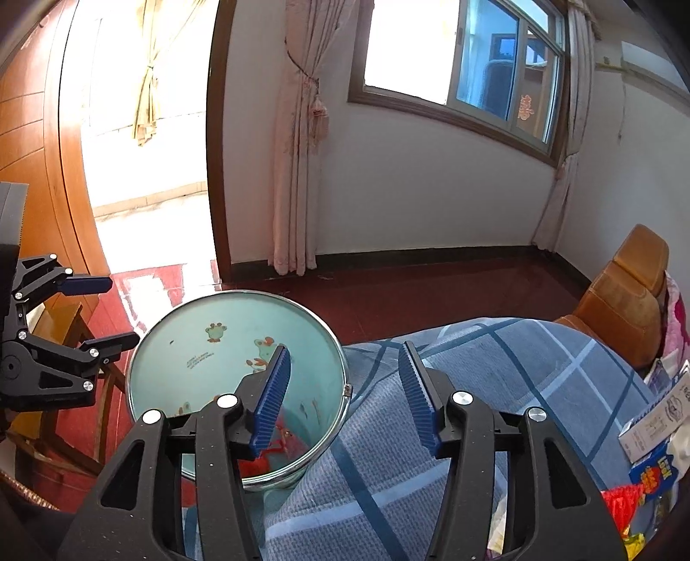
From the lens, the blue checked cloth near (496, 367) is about 232 mm away.
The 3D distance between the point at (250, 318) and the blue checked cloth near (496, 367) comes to 290 mm.
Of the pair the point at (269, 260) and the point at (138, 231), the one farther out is the point at (138, 231).
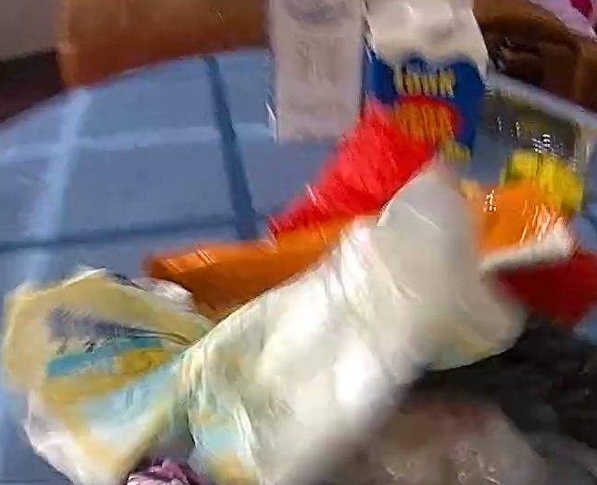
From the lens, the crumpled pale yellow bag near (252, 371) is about 110 mm away.
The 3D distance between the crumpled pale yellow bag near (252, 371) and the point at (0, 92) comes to 2576 mm.
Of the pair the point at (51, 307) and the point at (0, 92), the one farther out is the point at (0, 92).
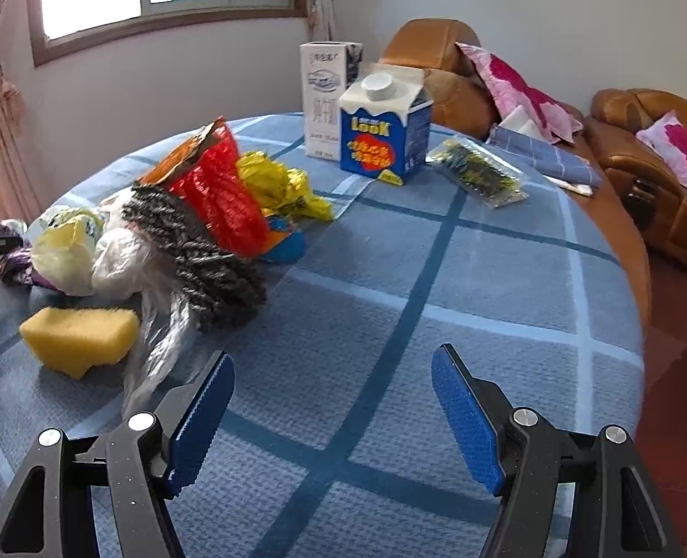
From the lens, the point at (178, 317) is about 154 mm away.
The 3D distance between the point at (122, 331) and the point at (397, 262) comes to 171 mm.
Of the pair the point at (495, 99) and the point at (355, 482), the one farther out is the point at (495, 99).
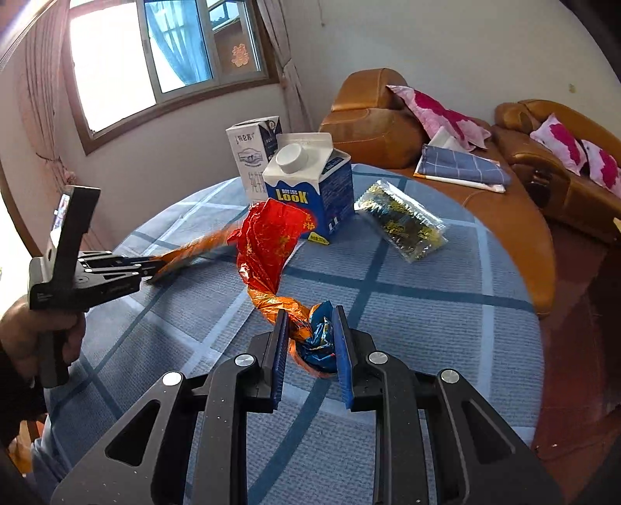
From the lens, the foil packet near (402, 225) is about 231 mm away.
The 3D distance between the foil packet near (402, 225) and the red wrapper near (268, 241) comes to 143 mm.
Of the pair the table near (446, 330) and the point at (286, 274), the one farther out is the point at (286, 274).
